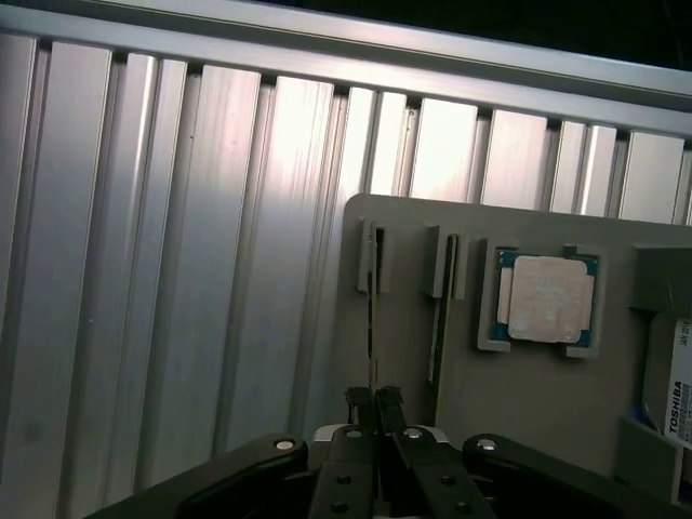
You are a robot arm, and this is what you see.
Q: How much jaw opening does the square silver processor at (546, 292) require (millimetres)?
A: 48 millimetres
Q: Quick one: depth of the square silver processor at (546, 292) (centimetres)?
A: 21.6 centimetres
